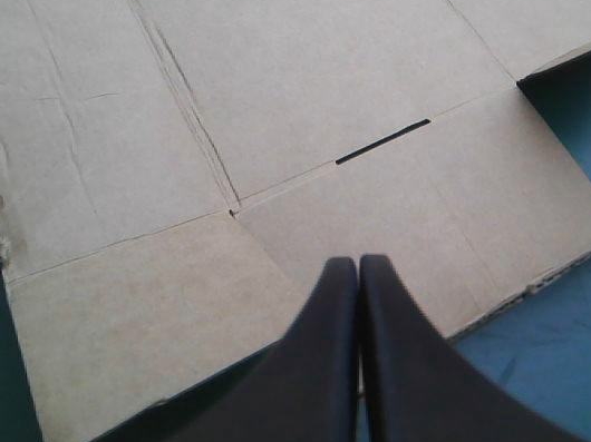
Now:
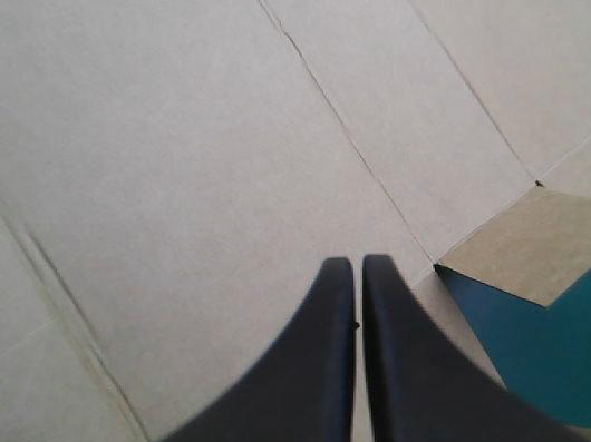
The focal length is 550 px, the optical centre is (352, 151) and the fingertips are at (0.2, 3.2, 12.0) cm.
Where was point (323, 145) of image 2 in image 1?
out of view
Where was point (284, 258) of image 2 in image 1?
[362, 65]
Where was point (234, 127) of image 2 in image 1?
out of view
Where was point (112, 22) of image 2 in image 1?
out of view
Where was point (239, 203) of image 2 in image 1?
[322, 21]
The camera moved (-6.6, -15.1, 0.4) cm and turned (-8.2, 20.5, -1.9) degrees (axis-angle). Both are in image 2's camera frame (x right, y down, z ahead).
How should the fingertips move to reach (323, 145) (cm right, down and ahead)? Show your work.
Match in image 1: out of view, so can't triangulate
Estimated depth ≈ 31.3 cm
Right of the camera = (x - centre x) × depth / focal length = (323 - 352) × 31.3 / 550 = -1.7 cm
Down from the camera = (y - centre y) × depth / focal length = (145 - 151) × 31.3 / 550 = -0.3 cm
Offset = (right, down, depth) - fingertips = (-1.7, -0.3, 31.3) - (0.2, 3.2, 12.0) = (-1.9, -3.5, 19.3) cm
Would the fingertips close on that exact spot? no
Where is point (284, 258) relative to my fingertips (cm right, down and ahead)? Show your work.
Match in image 1: (362, 65)
Lens distortion: small
Corrected for the turn = (362, 65) rotated by (8.2, -20.5, 1.9) degrees = (159, -30)
Shift in y = -30 - 258 = -288 px
Pixels from centre = -30 - 151 = -181 px
Depth = (focal length × move down - pixels from centre × move ahead) / shift = (550 × (-15.1) - (-181) × 0.4) / (-288) = (-8305 - (-72.4)) / (-288) = -8232.6 / (-288) = 28.6 cm
Right of the camera = (x - centre x) × depth / focal length = (284 - 352) × 28.6 / 550 = -3.5 cm
Down from the camera = (y - centre y) × depth / focal length = (258 - 151) × 28.6 / 550 = 5.6 cm
Offset = (right, down, depth) - fingertips = (-3.5, 5.6, 28.6) - (0.2, 3.2, 12.0) = (-3.7, 2.4, 16.6) cm
Would the fingertips close on that exact spot? no
